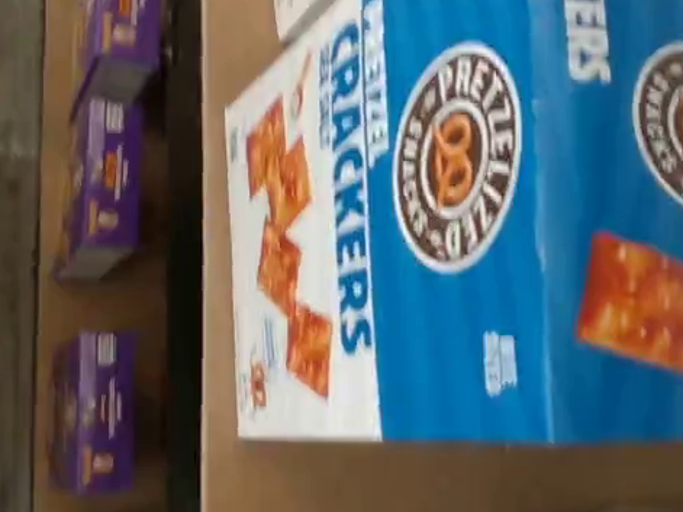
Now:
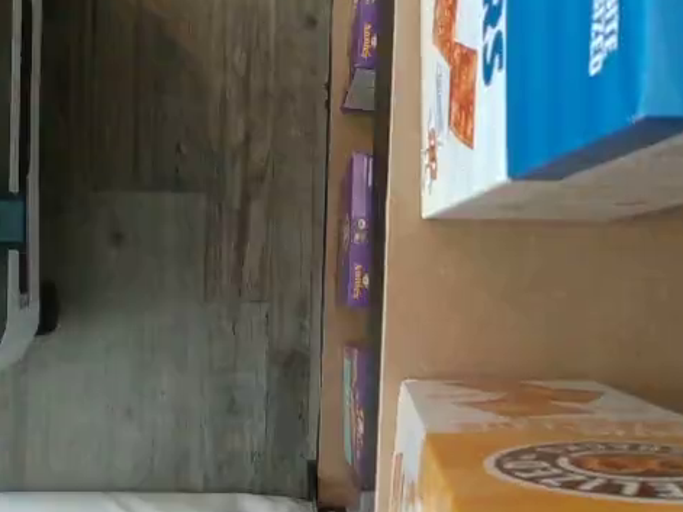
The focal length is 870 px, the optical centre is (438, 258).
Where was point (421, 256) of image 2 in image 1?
[239, 475]
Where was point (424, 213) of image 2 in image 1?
[241, 433]
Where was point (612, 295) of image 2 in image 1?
[407, 489]
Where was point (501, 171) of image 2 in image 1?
[373, 433]
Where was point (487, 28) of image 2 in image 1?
[346, 308]
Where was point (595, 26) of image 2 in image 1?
[489, 359]
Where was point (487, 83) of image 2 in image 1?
[349, 354]
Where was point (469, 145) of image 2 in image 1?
[321, 395]
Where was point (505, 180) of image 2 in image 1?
[377, 440]
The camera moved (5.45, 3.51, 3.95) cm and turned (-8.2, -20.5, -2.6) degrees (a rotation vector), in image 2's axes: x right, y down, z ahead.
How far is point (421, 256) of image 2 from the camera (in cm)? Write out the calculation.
In image 1: (239, 475)
Lens distortion: small
Corrected for the turn = (239, 475) rotated by (8.2, 20.5, 2.6) degrees = (549, 341)
Shift in x = 549 - 421 = 128 px
Pixels from centre = 549 - 438 = 111 px
Depth = (focal length × move right - pixels from centre × move ahead) / shift = (870 × 5.45 - 111 × 3.95) / 128 = (4741.5 - 438.45) / 128 = 4303.05 / 128 = 33.6 cm
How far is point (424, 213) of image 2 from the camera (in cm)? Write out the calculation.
In image 1: (241, 433)
Lens distortion: small
Corrected for the turn = (241, 433) rotated by (8.2, 20.5, 2.6) degrees = (553, 301)
Shift in x = 553 - 424 = 129 px
Pixels from centre = 553 - 438 = 115 px
Depth = (focal length × move right - pixels from centre × move ahead) / shift = (870 × 5.45 - 115 × 3.95) / 129 = (4741.5 - 454.25) / 129 = 4287.25 / 129 = 33.2 cm
